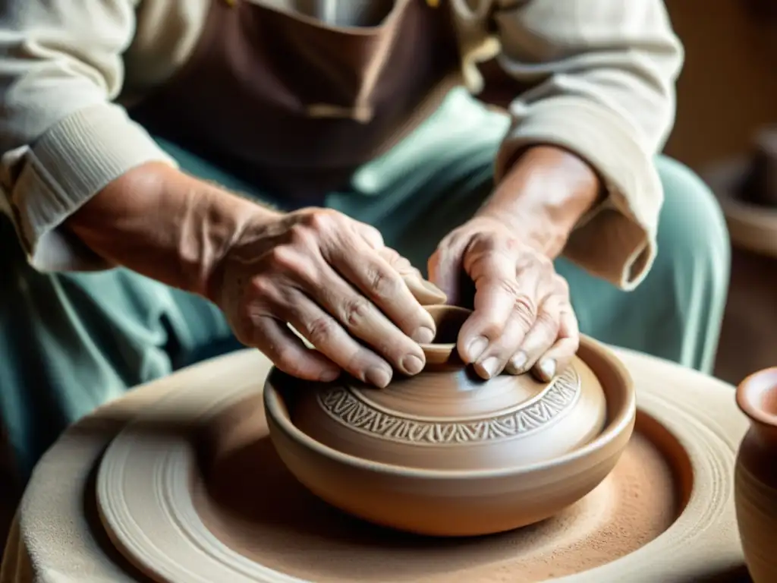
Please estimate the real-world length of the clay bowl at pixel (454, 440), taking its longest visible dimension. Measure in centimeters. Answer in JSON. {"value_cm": 20.1}
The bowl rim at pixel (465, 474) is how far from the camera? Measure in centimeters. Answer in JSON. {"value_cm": 82.2}
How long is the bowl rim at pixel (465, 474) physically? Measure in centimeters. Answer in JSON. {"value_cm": 20.4}
